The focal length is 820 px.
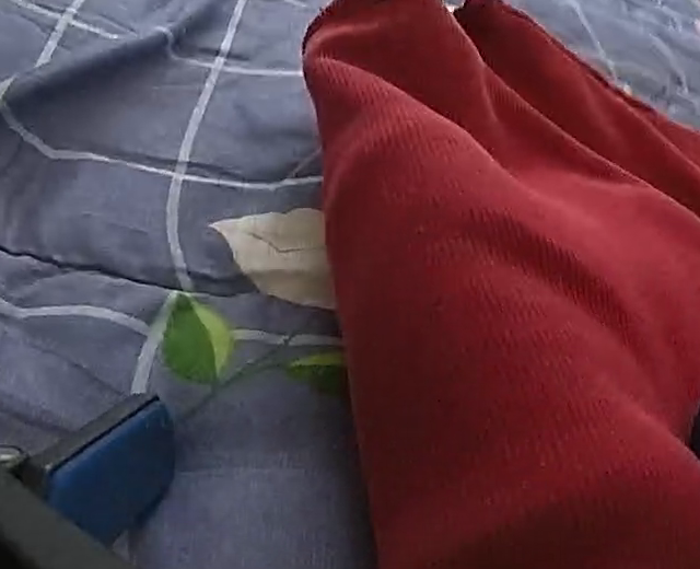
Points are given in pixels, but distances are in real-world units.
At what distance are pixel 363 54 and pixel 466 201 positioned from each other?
6.9cm

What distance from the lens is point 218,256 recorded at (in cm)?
20.5

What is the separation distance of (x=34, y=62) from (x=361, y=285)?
5.21 inches

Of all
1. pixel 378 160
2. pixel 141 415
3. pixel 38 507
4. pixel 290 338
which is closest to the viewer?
pixel 38 507

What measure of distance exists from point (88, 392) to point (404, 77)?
11.0 centimetres

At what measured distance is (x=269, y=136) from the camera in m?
0.253

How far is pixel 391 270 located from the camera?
155mm

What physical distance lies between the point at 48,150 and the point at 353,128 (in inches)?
3.39

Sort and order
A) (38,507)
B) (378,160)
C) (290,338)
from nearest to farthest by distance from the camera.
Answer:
(38,507)
(378,160)
(290,338)

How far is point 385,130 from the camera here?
0.174 m

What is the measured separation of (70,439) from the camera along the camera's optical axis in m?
0.121

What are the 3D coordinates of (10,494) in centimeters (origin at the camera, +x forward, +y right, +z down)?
(8.9, -4.1, 2.5)

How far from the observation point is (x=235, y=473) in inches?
6.21

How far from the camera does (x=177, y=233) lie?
0.677 ft

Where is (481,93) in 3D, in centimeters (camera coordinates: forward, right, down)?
(20.1, 3.3, -4.9)

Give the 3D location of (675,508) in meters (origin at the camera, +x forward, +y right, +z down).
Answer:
(0.115, 0.049, 0.035)

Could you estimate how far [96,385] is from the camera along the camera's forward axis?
6.35 inches

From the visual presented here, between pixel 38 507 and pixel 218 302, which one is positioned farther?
pixel 218 302

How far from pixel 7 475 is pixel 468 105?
0.478ft

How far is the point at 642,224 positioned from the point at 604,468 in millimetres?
85

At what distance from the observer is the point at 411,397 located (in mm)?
142

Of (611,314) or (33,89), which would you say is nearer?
(611,314)
